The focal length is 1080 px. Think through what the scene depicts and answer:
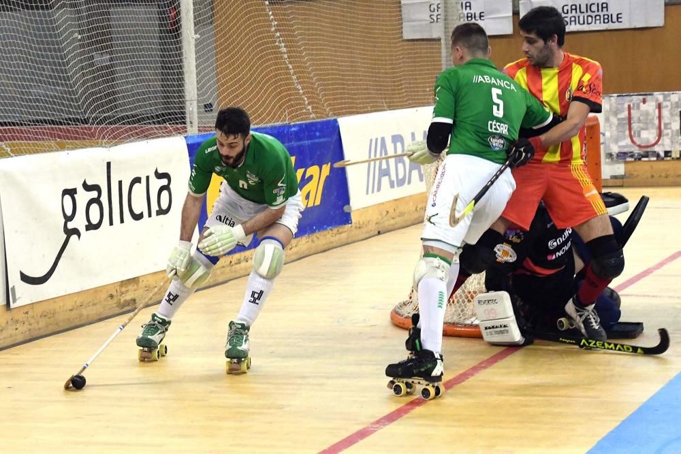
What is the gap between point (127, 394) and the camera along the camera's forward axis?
583cm

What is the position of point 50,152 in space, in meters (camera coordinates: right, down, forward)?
(-2.05, -0.53, 7.65)

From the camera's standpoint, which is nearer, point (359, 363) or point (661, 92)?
point (359, 363)

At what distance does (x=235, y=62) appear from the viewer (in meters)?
13.2

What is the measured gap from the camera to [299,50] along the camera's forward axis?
49.2 feet

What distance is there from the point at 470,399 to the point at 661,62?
12345 mm

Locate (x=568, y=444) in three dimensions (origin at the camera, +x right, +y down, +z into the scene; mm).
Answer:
(975, 933, 4637)

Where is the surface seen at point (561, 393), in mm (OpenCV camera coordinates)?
(1127, 847, 5523)

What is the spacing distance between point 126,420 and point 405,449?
1474 mm

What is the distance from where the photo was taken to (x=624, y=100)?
1430 cm

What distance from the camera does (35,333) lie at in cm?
740

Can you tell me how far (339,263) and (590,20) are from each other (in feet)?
27.5

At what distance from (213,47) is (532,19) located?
7.26 meters

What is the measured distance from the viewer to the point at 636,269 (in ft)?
29.3

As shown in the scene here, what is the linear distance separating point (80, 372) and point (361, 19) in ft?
34.5

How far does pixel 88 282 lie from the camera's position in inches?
307

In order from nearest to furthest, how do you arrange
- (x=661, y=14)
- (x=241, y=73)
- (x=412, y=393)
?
(x=412, y=393) → (x=241, y=73) → (x=661, y=14)

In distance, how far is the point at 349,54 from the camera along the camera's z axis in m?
15.6

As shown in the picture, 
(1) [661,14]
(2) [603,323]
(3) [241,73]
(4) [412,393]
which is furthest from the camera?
(1) [661,14]

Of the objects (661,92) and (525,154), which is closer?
(525,154)

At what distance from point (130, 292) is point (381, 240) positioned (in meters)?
3.73

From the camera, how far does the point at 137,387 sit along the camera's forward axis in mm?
5965

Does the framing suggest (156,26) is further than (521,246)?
Yes
